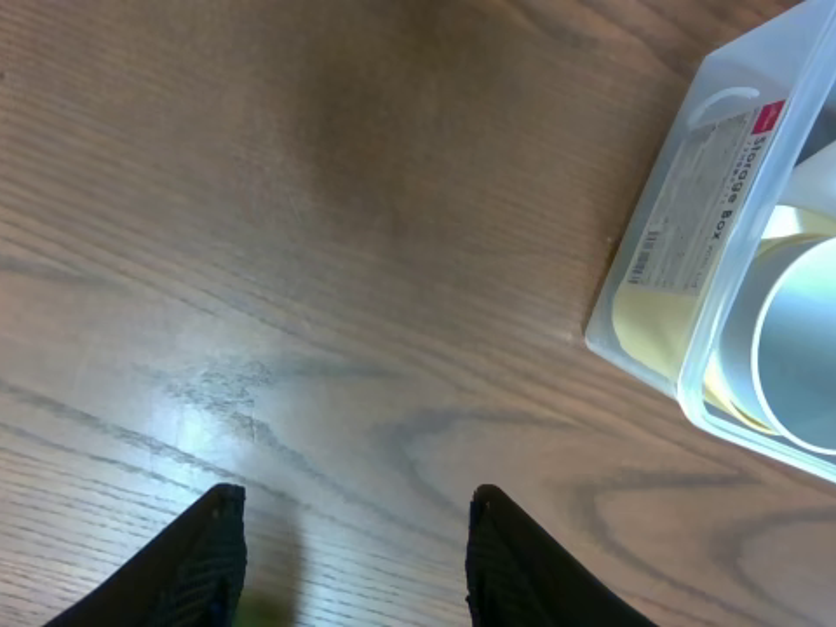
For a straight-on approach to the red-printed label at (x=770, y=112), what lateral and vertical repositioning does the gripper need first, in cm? right by 15.6, up by 5.0
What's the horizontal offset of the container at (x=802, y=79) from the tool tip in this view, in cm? right by 15.8
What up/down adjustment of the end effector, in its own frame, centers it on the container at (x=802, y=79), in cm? up by 6.1
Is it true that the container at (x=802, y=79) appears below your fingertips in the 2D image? no
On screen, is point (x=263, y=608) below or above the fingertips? below
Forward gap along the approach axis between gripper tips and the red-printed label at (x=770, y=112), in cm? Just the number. 14.8
